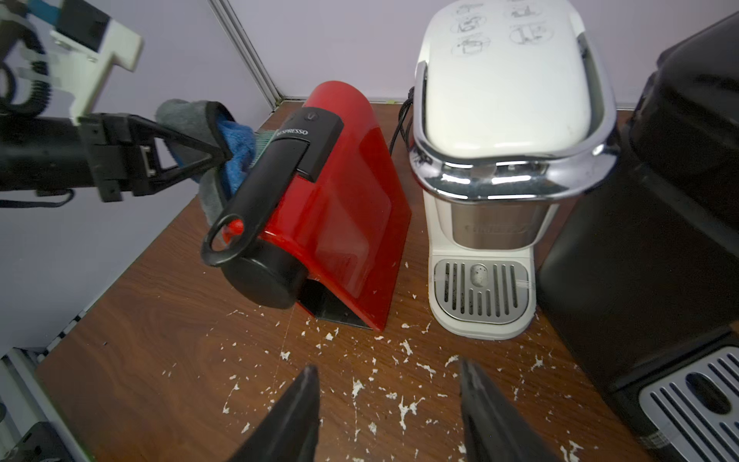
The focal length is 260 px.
**Question:** What distance is the crumbs at (404, 347) from the camera at? Report lengths in centimeters. Round it.
**Answer:** 31

**Question:** Say whether the red machine at (343, 200) is less than 9.1 centimeters from the pincer tips. Return a boolean.
**Answer:** False

**Question:** Tell me how to nudge the arm so it's aiming right at the cloth at (236, 148). Report lengths in centimeters. Round it. Count right and down as positive.
**Answer:** [-17, -4]

**Question:** What depth does the camera see the cloth at (236, 148) at? Report lengths in centimeters. Round it.
**Answer:** 30

